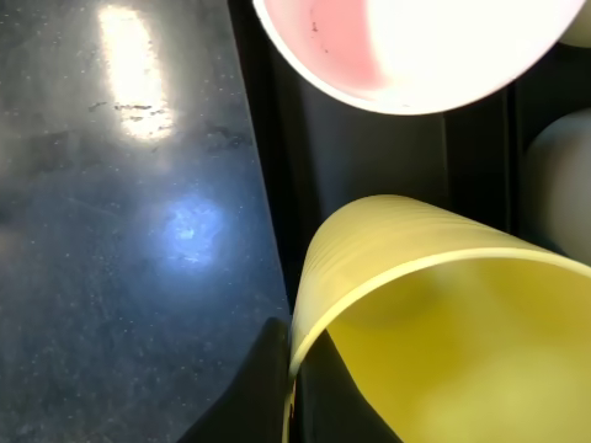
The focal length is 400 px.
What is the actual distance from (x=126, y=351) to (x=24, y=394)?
7.1 cm

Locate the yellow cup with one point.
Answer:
(464,332)

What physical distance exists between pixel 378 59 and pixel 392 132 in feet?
0.10

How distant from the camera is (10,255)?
0.644ft

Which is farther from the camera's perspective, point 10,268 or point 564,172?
point 10,268

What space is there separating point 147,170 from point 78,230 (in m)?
0.05

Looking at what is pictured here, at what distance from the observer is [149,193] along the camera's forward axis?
188 mm

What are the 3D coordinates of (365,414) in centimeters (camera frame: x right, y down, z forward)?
(1.0, 2.9, 6.1)

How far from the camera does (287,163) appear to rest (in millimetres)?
183

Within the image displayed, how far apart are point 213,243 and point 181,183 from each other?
3.3cm

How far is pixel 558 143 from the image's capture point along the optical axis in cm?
15.7

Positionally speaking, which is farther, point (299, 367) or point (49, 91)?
point (49, 91)

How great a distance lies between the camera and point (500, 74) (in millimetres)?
99

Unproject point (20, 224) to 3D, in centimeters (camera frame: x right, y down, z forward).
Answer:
(-13.9, 0.2, 19.2)

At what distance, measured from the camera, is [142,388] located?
218 mm

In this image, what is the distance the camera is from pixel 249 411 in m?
0.06

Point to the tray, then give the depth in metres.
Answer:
(403,155), 0.182 metres

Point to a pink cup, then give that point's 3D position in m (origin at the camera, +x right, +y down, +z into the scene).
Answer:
[415,49], at (0.050, -0.071, 0.168)

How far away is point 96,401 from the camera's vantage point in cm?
22.1
